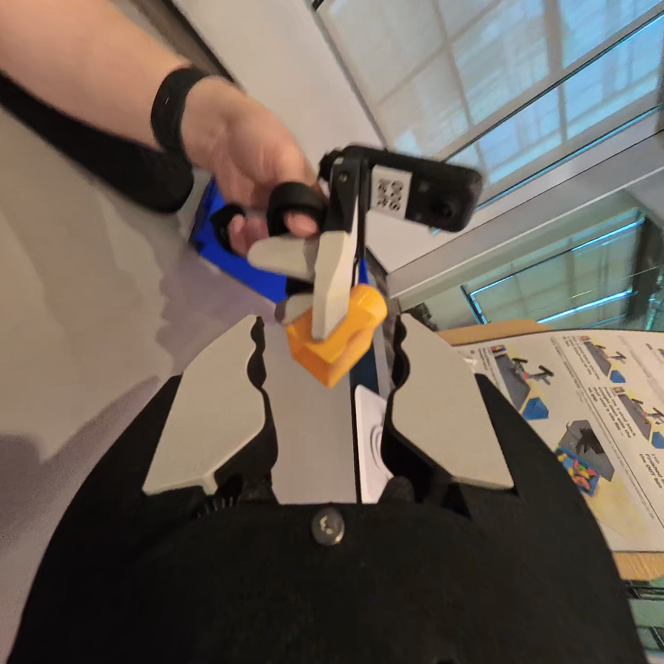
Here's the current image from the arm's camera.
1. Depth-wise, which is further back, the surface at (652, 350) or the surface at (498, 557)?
the surface at (652, 350)
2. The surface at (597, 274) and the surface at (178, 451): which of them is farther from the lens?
the surface at (597, 274)
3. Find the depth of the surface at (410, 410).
about 7.8 cm
